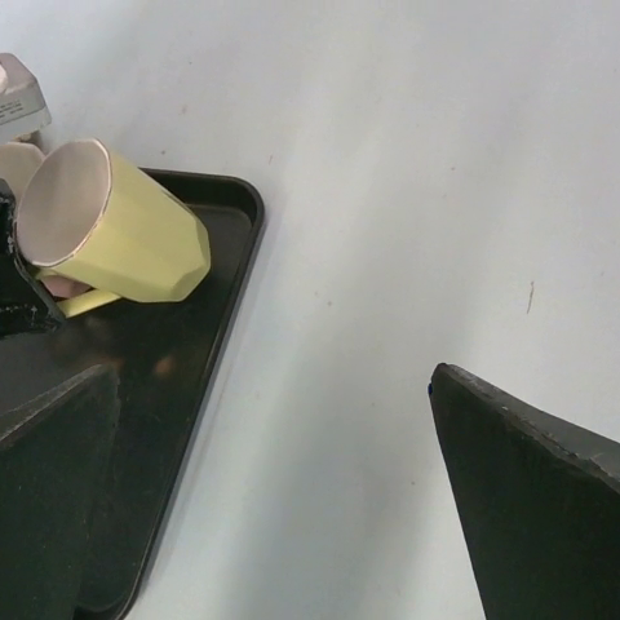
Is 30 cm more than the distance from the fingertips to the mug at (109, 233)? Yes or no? Yes.
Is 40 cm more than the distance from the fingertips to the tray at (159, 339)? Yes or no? Yes.
